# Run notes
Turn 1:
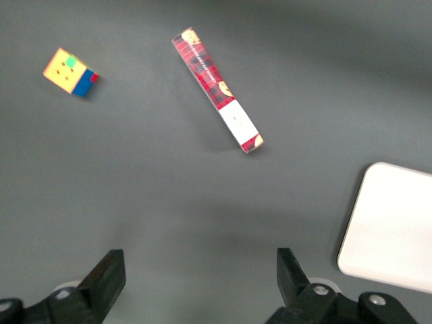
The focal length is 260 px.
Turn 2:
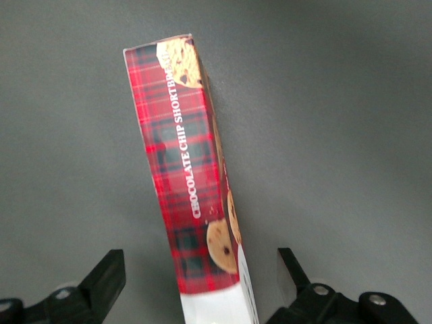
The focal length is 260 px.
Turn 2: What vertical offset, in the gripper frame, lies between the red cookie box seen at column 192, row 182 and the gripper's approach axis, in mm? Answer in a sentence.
The up/down offset of the red cookie box seen at column 192, row 182 from the tool axis, in the gripper's own frame, is 46mm up.

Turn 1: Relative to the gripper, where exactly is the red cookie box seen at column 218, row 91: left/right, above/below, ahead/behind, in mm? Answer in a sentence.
Relative to the jaws and in their own frame, the red cookie box seen at column 218, row 91 is 15mm to the right, 132mm up and 336mm forward.

